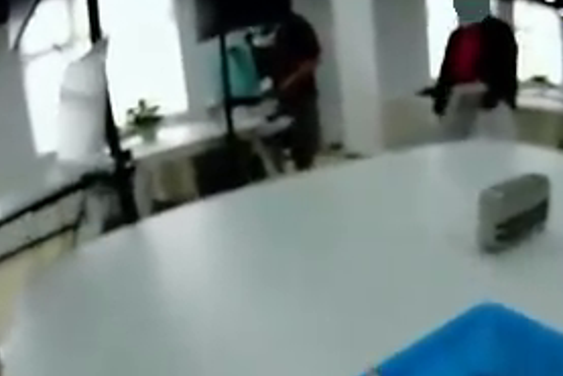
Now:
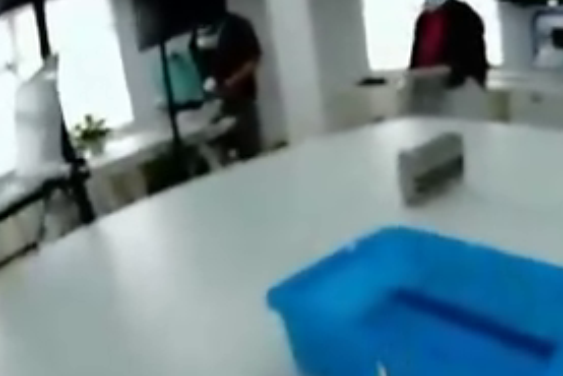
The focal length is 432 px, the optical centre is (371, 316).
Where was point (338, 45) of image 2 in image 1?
[400, 52]
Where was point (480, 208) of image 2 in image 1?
[560, 260]
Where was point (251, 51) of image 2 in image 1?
[310, 52]
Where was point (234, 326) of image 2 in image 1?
out of view
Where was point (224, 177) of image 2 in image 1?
[279, 187]
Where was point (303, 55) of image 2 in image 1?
[364, 59]
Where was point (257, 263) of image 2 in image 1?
[315, 310]
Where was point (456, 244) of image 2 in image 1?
out of view
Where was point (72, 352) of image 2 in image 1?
out of view
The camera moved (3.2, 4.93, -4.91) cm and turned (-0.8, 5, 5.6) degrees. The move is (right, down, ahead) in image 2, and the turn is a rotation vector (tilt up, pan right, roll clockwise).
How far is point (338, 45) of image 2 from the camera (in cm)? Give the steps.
Match in image 1: (400, 52)
Lens distortion: too large to triangulate
Depth by eye ≈ 353.7 cm
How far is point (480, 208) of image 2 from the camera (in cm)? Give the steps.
Match in image 1: (560, 260)
Lens distortion: too large to triangulate
Depth by eye ≈ 48.3 cm
